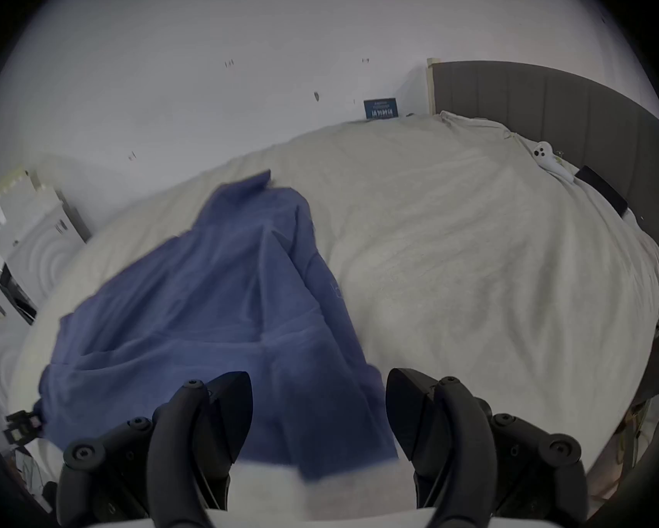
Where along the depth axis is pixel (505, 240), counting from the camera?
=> 20.6 centimeters.
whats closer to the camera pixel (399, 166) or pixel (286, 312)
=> Pixel (286, 312).
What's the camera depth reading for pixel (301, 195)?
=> 35.4 centimeters.
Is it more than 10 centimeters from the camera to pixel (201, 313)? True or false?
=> True.
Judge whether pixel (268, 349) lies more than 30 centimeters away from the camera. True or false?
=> False.
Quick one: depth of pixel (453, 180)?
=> 31.6 centimeters.
